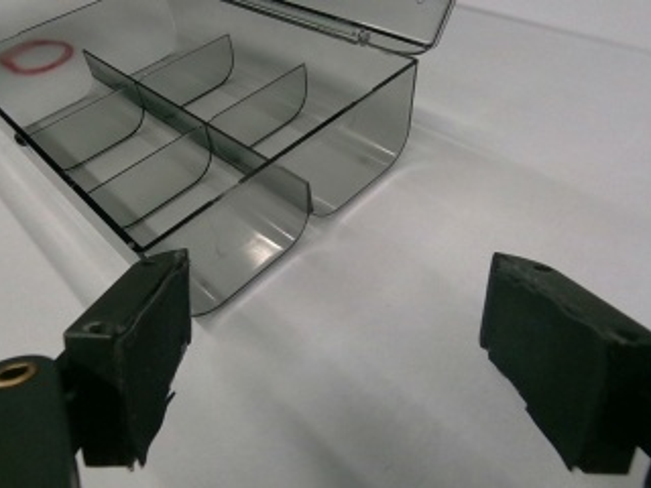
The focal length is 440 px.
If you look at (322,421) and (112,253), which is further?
(112,253)

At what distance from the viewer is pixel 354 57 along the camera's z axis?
18.4 centimetres

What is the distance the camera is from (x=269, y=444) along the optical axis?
123 mm

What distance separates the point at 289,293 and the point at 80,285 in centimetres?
8.2

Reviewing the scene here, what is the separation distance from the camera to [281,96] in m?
0.214

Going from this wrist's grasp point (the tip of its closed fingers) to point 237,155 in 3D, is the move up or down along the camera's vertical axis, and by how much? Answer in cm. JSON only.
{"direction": "up", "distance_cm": 4.3}

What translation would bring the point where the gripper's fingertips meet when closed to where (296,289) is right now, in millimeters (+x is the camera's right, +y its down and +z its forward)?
(-11, 10, 44)

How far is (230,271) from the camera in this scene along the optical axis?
5.85 inches

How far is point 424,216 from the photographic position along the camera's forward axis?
0.177 metres

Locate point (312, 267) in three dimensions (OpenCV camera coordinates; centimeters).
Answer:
(-0.5, 0.9, 16.3)

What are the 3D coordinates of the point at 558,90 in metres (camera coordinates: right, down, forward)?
(0.115, -0.076, 0.227)

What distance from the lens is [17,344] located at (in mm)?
148

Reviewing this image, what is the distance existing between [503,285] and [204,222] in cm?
8.0

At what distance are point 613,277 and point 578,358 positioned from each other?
4.17 inches

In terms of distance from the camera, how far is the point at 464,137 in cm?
20.8

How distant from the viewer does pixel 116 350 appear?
6.1cm

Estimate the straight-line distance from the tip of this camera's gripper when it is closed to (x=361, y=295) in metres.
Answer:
0.044

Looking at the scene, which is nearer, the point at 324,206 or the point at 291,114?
the point at 324,206

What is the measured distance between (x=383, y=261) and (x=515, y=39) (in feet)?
0.599

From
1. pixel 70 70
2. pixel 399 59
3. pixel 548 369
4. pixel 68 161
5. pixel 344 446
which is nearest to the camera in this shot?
pixel 548 369

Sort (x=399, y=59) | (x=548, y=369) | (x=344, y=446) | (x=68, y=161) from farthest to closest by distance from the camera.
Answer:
(x=68, y=161) > (x=399, y=59) > (x=344, y=446) > (x=548, y=369)

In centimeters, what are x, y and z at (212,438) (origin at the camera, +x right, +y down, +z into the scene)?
(-3.3, 5.6, 12.5)

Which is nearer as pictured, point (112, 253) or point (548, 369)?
point (548, 369)

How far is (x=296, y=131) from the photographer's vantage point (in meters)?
0.215

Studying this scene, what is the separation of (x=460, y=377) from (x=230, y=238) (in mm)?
81

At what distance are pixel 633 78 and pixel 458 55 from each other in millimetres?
85

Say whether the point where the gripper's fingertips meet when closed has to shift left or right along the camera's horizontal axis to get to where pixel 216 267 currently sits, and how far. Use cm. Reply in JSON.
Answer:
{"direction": "left", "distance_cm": 3.6}
